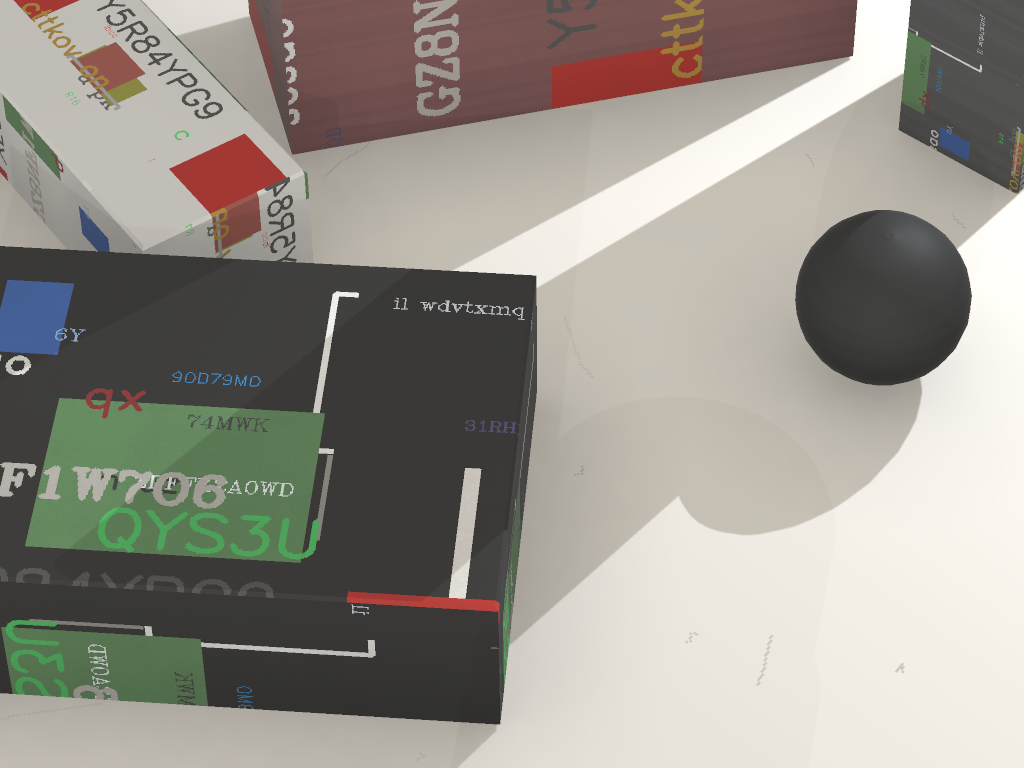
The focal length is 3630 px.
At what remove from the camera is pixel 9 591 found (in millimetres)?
804

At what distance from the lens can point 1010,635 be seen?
84.2 cm

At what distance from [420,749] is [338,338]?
100 mm

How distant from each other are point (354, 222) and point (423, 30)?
2.06 inches

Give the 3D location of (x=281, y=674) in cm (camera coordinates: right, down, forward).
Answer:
(-5.2, 6.5, 81.7)

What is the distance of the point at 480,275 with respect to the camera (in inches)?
34.03

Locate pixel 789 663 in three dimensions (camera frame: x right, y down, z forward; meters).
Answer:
(0.064, 0.064, 0.837)

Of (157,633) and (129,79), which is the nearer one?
(157,633)

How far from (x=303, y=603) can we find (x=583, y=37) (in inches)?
8.45

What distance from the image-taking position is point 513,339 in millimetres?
850

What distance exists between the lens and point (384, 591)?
0.798m

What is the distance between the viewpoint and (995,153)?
3.075ft

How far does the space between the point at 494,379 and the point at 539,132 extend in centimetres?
13.6

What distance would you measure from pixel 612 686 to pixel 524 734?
2.4cm

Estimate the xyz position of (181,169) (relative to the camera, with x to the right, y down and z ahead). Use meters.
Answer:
(-0.082, -0.053, 0.899)

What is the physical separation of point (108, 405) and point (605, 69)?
19.1 centimetres

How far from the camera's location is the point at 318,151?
0.955 meters

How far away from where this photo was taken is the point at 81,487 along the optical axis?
819 mm

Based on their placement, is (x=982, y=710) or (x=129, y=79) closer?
(x=982, y=710)

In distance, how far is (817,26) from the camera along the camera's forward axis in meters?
0.967

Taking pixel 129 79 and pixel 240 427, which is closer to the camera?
pixel 240 427
